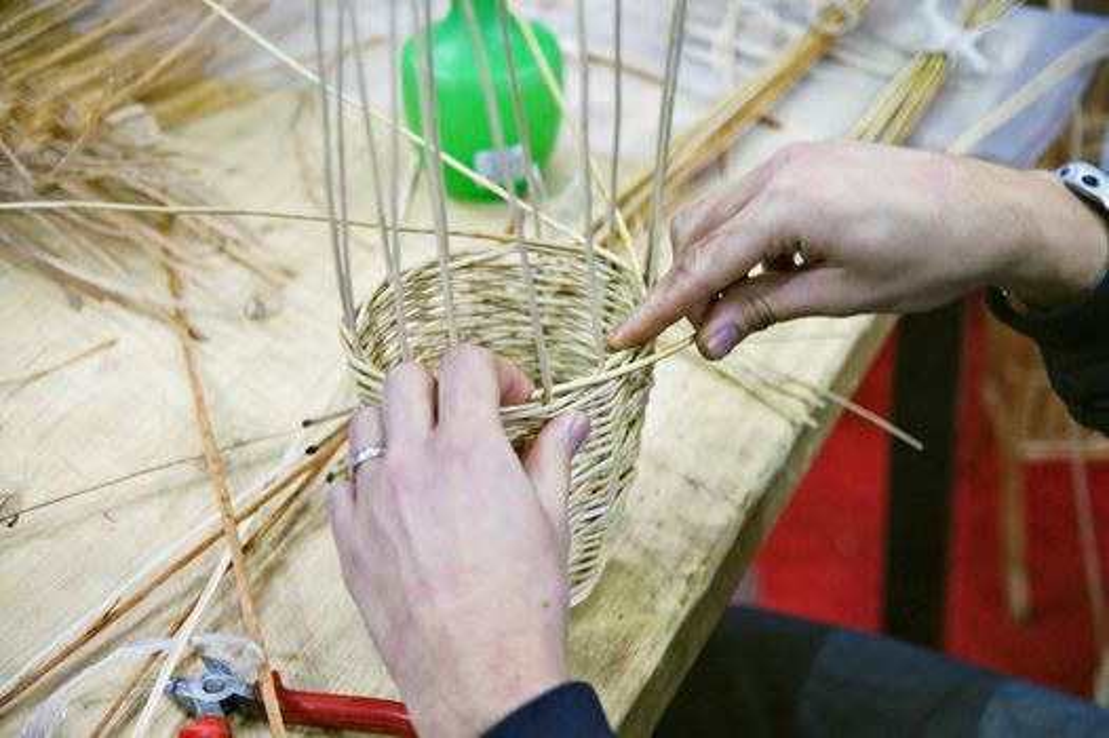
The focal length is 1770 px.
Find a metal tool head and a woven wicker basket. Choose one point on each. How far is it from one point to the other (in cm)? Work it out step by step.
Metal tool head: at (213, 690), depth ~ 85.0 cm
Woven wicker basket: at (515, 342), depth ~ 94.6 cm
Difference across the image ~ 22.0 cm
Depth difference = 94.6 - 85.0 = 9.6 cm
Straight-line distance = sqrt(difference across the image**2 + depth difference**2) = sqrt(22.0**2 + 9.6**2) = 24.0 cm
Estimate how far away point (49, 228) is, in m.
1.169
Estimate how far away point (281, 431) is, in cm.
102.4
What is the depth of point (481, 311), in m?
0.932
